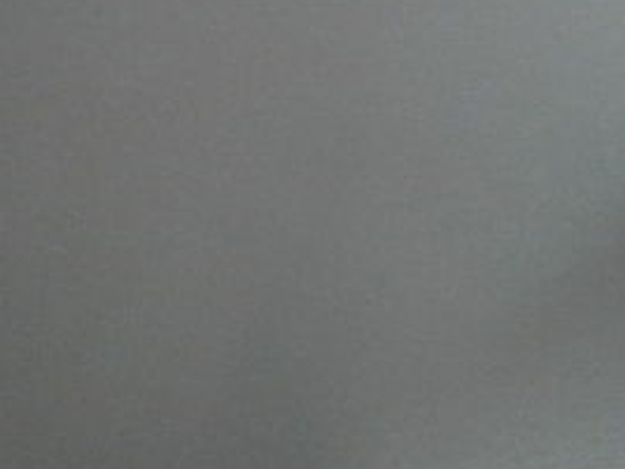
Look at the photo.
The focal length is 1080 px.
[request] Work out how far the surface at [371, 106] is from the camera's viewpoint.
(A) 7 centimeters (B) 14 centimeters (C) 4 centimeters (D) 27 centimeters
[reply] (D)
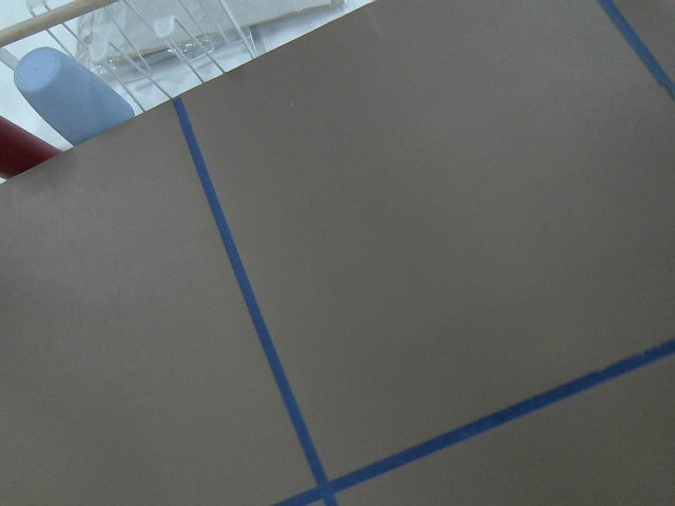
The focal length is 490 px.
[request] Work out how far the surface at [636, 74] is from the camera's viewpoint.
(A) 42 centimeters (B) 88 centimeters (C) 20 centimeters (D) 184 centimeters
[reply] (A)
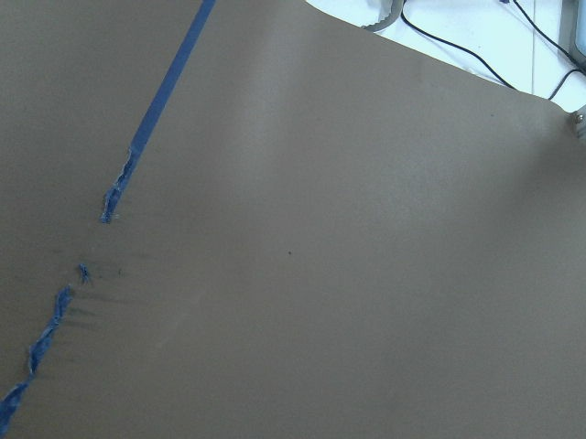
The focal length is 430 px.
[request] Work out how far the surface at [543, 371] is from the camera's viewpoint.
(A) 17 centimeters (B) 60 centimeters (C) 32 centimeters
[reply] (C)
